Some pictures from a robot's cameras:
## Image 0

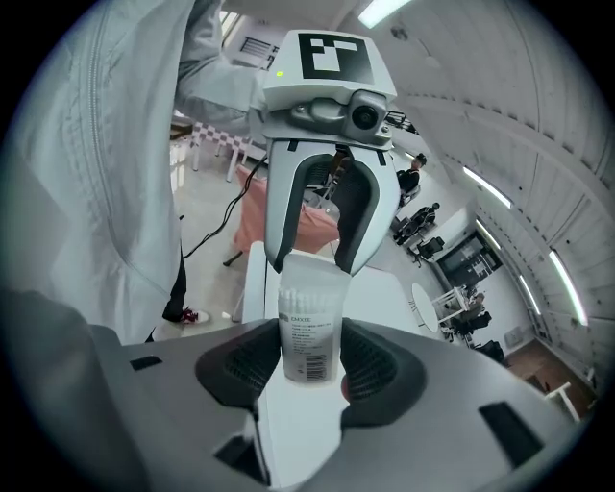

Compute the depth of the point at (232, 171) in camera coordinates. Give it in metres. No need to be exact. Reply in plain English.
Depth: 1.9 m.
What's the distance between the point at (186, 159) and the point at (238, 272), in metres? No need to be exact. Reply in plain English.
It's about 2.4 m.
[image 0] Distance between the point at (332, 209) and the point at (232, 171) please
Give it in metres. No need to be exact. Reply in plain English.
I get 2.1 m.
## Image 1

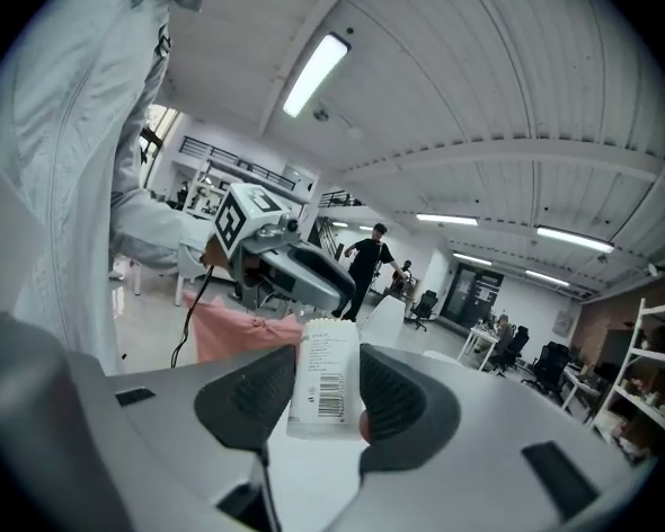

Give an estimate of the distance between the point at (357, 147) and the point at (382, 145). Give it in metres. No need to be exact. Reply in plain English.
About 0.5 m apart.
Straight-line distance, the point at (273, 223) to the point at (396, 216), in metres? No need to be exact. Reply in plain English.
Around 5.3 m, point to point.
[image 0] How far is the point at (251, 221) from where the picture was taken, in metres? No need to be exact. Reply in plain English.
Estimated at 0.7 m.
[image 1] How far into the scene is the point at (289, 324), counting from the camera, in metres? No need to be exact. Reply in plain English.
Approximately 0.7 m.
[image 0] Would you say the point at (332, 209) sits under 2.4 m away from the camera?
No.
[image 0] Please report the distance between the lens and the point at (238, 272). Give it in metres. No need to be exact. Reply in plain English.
I'd estimate 1.3 m.
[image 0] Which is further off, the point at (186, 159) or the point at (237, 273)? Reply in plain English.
I think the point at (186, 159).
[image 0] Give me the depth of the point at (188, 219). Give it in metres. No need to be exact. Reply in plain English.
About 1.3 m from the camera.
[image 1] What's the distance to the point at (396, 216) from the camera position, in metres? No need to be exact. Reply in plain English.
Estimated at 4.9 m.
